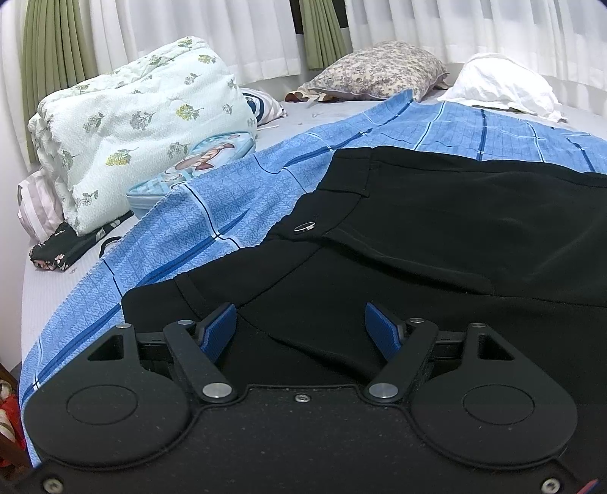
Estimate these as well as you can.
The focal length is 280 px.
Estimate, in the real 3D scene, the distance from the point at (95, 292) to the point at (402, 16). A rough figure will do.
Roughly 1.79 meters.
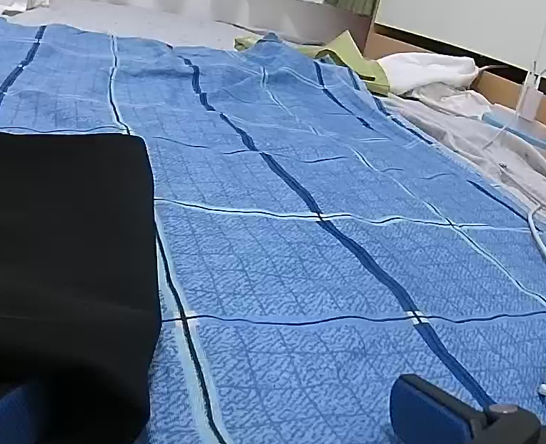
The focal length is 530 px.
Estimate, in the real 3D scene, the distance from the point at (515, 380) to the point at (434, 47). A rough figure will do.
Roughly 1.28 meters.
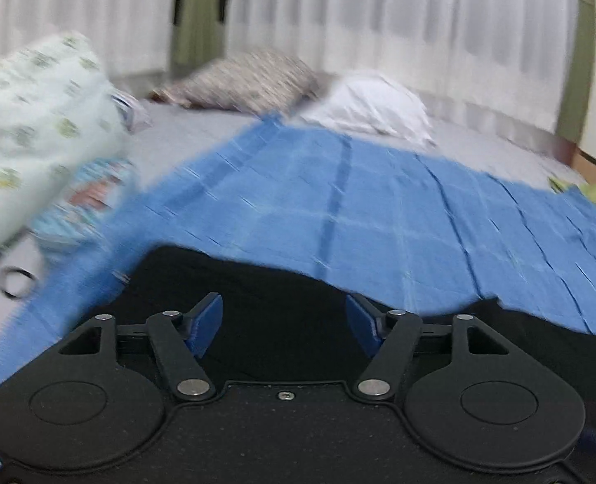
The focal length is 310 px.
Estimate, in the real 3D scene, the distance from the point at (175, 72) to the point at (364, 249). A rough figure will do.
Roughly 1.68 meters.
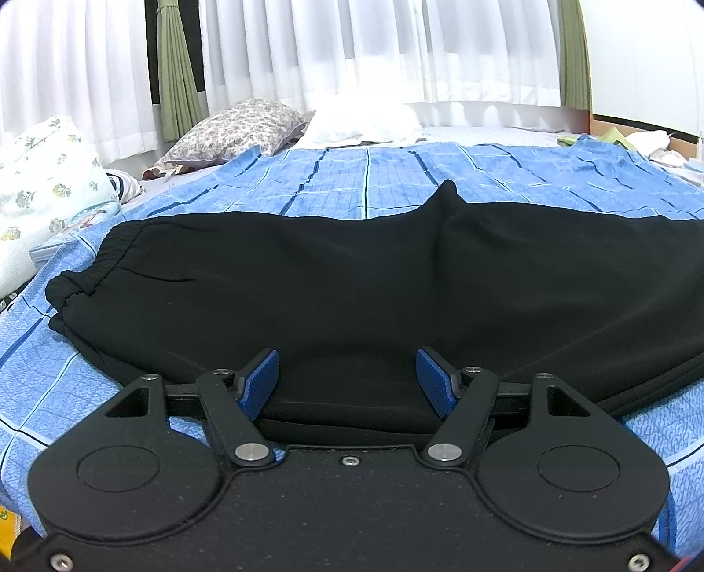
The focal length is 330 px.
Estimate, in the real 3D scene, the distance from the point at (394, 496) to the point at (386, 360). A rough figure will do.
Roughly 0.12 meters.
